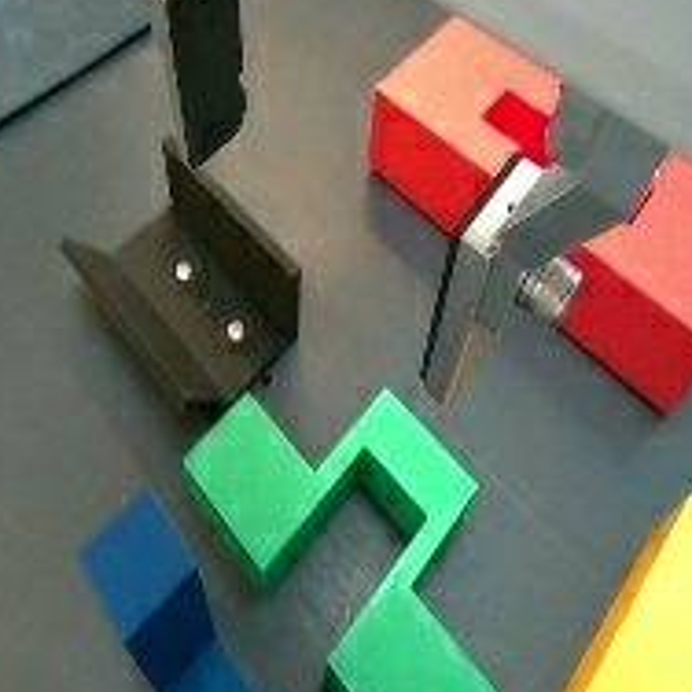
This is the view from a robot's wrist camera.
The surface at column 12, row 392 has a depth from the camera of 12.7 inches.
From the lens, the surface at column 436, row 57 is about 16.0 inches away.
From the lens, the surface at column 686, row 296 is about 12.8 inches away.
The range offset of the surface at column 336, row 115 beyond the surface at column 123, row 550 is 10.4 inches.
The photo places the surface at column 156, row 406 at a depth of 12.9 inches.
From the viewpoint of this photo, the surface at column 193, row 97 is 5.9 inches away.
Between the surface at column 336, row 115 and the surface at column 436, row 57, the distance is 3.4 inches.
